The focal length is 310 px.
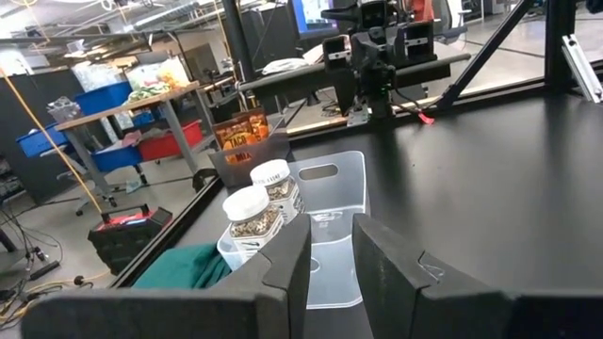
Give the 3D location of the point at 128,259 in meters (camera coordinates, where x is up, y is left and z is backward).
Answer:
(-0.577, 1.163, -2.006)

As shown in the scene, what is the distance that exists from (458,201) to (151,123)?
3.848 meters

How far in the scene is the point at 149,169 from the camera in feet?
15.591

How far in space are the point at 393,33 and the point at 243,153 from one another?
1.137 feet

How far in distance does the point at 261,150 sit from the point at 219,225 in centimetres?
17.1

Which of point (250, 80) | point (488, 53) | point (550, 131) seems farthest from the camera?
point (250, 80)

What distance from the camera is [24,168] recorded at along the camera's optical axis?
4159 mm

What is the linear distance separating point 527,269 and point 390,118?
19.82 inches

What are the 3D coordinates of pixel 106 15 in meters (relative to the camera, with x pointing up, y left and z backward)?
(2.525, 3.175, -4.859)

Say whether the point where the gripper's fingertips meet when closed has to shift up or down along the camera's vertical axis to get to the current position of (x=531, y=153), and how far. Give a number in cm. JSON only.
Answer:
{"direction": "up", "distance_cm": 4.7}

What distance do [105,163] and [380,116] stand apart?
3.643 metres

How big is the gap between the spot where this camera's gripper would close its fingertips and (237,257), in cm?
18.7

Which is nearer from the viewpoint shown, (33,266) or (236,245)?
(236,245)

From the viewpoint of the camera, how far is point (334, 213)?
43.8 cm

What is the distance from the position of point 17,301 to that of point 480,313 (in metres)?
3.169

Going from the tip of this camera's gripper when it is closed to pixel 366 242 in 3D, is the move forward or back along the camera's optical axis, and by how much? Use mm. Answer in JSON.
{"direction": "back", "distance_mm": 20}

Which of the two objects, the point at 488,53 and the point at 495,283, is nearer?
the point at 495,283

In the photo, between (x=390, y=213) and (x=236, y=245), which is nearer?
(x=236, y=245)

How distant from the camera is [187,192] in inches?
132.27

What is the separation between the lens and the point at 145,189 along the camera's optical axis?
3894 millimetres

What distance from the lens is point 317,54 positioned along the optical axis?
1137mm

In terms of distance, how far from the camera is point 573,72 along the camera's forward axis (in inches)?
23.02

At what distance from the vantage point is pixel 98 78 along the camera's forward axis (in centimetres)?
411.8

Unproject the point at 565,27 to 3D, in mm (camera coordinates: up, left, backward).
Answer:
(282, -509, -589)

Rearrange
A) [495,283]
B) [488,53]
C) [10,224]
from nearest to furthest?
[495,283]
[488,53]
[10,224]

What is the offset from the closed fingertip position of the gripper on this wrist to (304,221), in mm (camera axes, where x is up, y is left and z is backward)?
(3, 10, 11)

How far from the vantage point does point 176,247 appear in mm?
479
